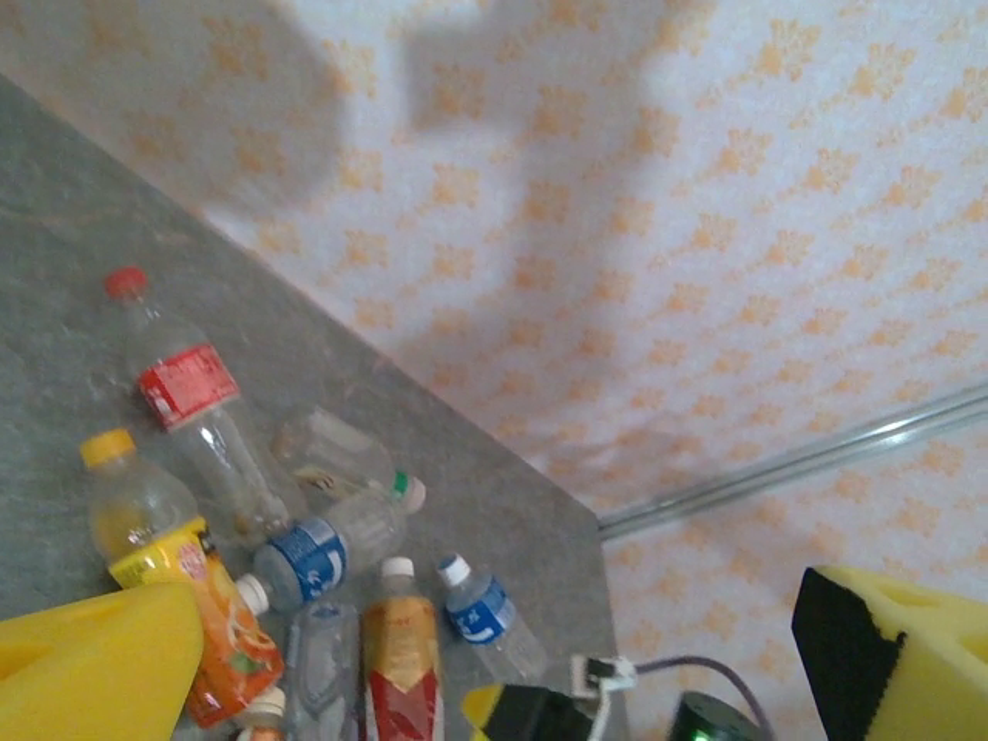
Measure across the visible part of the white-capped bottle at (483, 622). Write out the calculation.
Physical size ≈ 6.3 cm
Endpoints: (464, 637), (513, 602)
Size in the image = √((513 − 464)² + (637 − 602)²) = 60 px
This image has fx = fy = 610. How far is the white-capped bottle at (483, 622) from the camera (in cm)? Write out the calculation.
Depth = focal length × physical size / size in the image = 610 × 6.3 / 60 = 64.0 cm
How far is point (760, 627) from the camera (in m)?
0.89
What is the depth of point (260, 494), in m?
0.47
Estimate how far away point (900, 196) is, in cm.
62.8
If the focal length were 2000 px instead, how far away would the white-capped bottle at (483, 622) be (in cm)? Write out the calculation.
Depth = focal length × physical size / size in the image = 2000 × 6.3 / 60 = 210.0 cm
